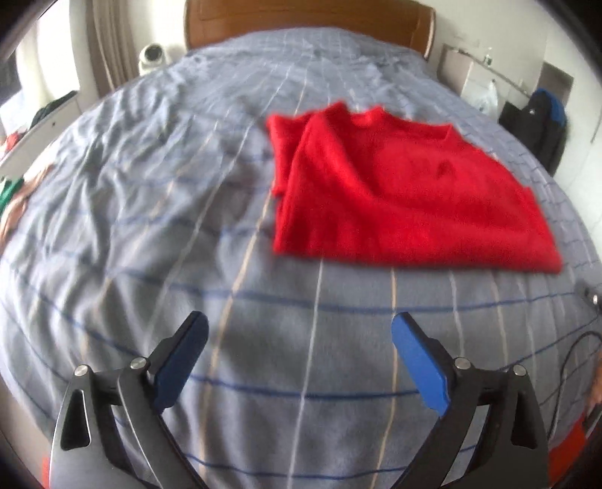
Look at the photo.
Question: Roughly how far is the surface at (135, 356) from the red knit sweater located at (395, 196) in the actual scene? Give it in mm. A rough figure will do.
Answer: 223 mm.

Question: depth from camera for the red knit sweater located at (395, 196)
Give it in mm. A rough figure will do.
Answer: 180 mm.

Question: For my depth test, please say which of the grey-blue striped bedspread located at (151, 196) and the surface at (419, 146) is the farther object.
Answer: The surface at (419, 146).

